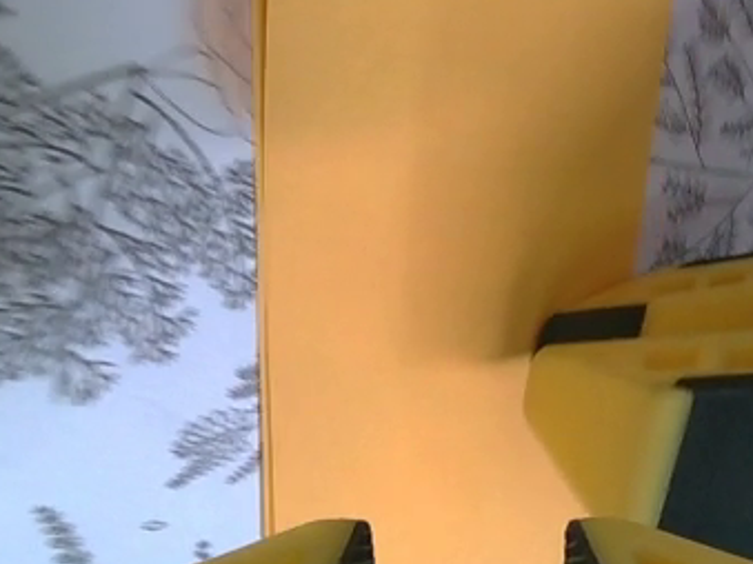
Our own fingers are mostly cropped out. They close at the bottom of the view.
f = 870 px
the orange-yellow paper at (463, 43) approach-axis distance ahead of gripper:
0.08 m
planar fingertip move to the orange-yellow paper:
Left: 0.00 m, up: 0.04 m
